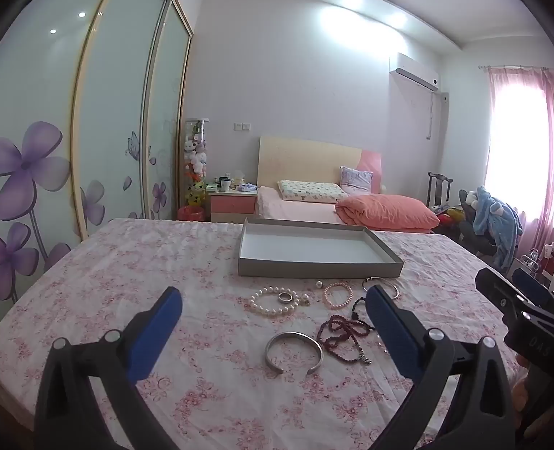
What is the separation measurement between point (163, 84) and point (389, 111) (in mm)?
2594

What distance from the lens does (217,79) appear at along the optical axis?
1.981 m

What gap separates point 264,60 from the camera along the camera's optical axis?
1967 millimetres

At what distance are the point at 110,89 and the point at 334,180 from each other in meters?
2.312

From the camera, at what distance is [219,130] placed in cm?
219.4

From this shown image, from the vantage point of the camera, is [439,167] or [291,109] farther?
[439,167]

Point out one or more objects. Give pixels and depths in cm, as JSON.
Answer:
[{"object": "matt grey card tray", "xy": [312, 268], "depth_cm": 37.7}, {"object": "creased floral cloth", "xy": [95, 281], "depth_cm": 28.3}, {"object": "brushed metal cuff", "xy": [294, 347], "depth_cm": 24.1}]

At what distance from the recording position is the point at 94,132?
0.754 meters

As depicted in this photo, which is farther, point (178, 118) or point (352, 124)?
point (352, 124)

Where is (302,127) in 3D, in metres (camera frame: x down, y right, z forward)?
(-1.087, 0.288, 2.306)

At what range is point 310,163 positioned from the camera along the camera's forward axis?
2378mm

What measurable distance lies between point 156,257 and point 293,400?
358mm

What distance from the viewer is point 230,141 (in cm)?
225.1

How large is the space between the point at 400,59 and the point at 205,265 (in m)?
3.209

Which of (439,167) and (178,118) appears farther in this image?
(439,167)

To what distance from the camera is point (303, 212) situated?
1750 millimetres

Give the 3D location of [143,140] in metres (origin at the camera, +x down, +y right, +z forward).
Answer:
(-0.618, -0.967, 1.315)

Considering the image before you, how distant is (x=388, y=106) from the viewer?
7.581 feet
